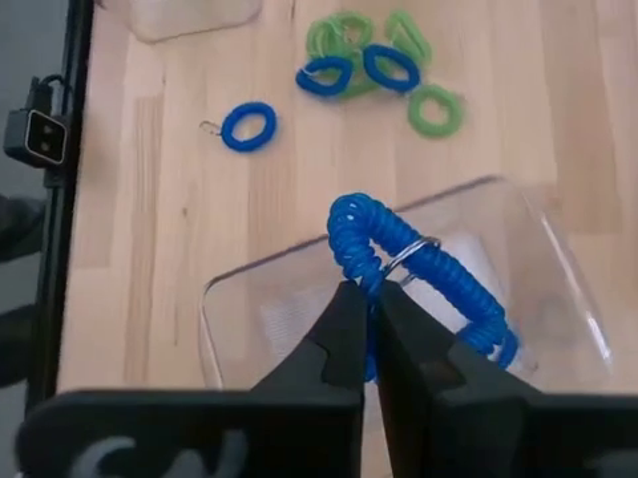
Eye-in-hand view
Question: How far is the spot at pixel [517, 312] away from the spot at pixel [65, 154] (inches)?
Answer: 18 inches

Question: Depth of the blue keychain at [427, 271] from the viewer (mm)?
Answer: 113 millimetres

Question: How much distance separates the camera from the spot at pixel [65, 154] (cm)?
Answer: 45 centimetres

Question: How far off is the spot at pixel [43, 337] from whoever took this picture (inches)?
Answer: 17 inches

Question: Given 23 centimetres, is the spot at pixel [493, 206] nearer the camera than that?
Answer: Nope

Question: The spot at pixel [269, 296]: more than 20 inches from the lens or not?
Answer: Nope

